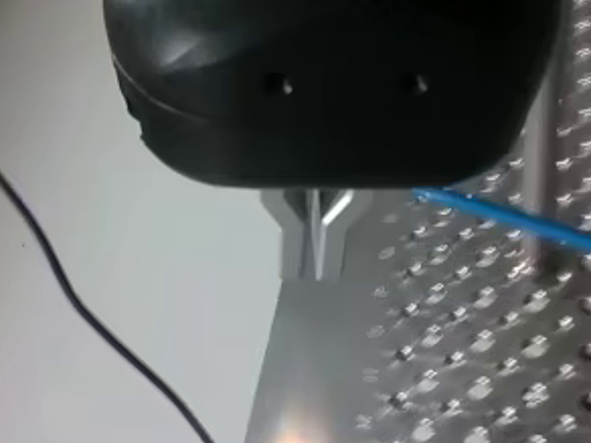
In terms of distance to the camera, which is greater: the thin upright post at (x=543, y=168) or point (x=424, y=342)? Point (x=424, y=342) sits farther back.
What's the camera depth reading for point (x=515, y=328)? 25.6 centimetres or so.
How far are point (x=298, y=397) and the thin upright post at (x=543, y=168) from each other? ~13.5 centimetres
What's the range from the camera to point (x=517, y=181)? The depth is 29.5 centimetres.
How far apart, point to point, are point (x=515, y=328) and point (x=424, y=342)? Just about 3.7 centimetres.
Depth to point (x=389, y=363), please. Its depth is about 26.3 centimetres.
